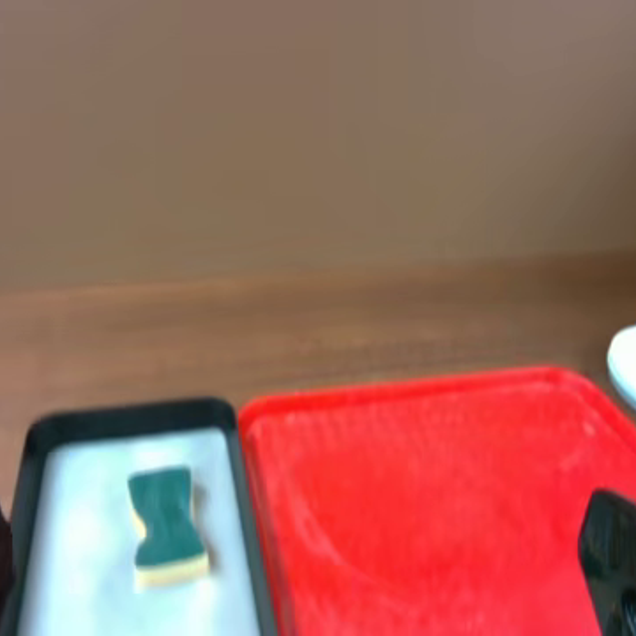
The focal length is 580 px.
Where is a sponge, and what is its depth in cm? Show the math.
Location: (172, 559)
Endpoints: (155, 470), (174, 581)
Size in pixels = sqrt((174 - 155)**2 + (581 - 470)**2) = 113 px
Real size ~ 9.0 cm
Distance = focal length * real size / size in pixels = 580 * 9.0 / 113 = 46.2 cm
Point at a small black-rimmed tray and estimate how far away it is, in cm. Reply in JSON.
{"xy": [80, 598], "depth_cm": 42.4}
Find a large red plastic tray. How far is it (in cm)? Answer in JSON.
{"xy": [426, 477], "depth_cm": 53.1}
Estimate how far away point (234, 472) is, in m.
0.519
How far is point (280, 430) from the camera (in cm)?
57.1
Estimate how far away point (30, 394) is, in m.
0.596
